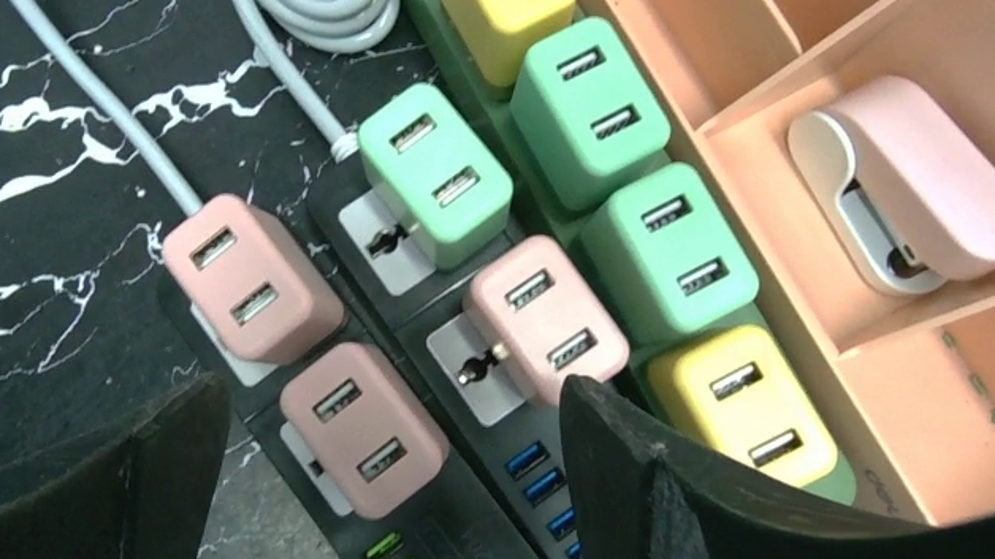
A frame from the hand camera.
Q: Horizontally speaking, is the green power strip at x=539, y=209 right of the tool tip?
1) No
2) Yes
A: 2) Yes
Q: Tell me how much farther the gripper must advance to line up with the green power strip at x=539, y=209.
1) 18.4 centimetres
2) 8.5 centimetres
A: 2) 8.5 centimetres
